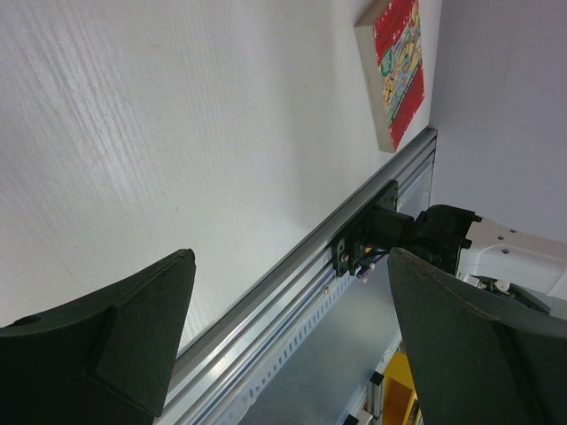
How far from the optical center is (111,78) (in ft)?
0.648

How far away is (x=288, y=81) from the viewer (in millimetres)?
318

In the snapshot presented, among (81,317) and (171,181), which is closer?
(81,317)

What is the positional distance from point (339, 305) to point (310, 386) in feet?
0.454

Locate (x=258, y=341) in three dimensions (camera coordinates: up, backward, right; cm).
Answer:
(-14.7, -39.6, -3.4)

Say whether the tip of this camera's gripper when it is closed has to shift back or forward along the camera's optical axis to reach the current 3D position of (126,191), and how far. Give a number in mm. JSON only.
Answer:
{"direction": "forward", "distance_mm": 74}

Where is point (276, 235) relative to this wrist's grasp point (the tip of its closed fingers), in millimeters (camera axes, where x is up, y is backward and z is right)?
(-4, -223, -13)

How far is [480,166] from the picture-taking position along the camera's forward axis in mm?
701

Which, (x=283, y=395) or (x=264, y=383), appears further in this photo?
(x=283, y=395)

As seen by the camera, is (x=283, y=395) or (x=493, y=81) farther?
(x=493, y=81)

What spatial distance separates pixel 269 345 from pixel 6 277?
296 mm

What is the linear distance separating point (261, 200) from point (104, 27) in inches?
7.40

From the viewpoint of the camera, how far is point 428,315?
0.105 meters

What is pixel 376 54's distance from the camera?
1.298 feet

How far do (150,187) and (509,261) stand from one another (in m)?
0.402

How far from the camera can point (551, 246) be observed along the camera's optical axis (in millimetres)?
398

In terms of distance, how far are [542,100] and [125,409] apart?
726mm

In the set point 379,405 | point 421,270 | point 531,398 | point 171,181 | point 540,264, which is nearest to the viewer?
point 531,398

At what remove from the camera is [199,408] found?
0.343 meters

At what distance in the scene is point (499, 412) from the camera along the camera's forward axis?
0.071 metres

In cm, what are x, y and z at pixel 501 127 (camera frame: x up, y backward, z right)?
(15.9, -64.1, 40.0)

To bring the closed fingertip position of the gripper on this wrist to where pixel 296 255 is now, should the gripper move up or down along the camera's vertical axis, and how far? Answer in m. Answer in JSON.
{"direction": "down", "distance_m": 0.032}

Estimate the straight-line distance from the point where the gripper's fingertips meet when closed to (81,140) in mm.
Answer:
140

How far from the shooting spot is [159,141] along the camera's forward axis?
233mm

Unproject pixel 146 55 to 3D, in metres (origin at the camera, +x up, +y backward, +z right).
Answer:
(0.096, -0.210, -0.086)

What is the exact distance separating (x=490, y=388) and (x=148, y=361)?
0.090 metres

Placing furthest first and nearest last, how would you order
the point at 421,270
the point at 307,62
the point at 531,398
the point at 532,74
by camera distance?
1. the point at 532,74
2. the point at 307,62
3. the point at 421,270
4. the point at 531,398
